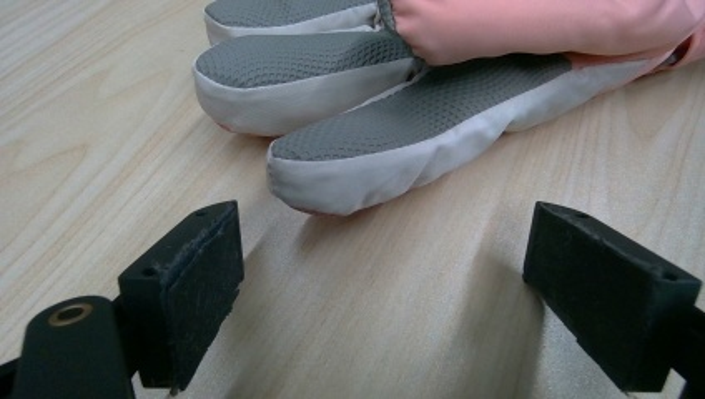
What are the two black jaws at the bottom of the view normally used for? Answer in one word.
gripping

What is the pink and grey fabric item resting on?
a light wood-grain surface

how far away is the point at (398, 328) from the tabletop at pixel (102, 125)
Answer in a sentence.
The Euclidean distance from the tabletop at pixel (102, 125) to the point at (398, 328) measures 12.2 cm.

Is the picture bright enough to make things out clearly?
Yes, the scene is evenly lit, with only soft shadows.

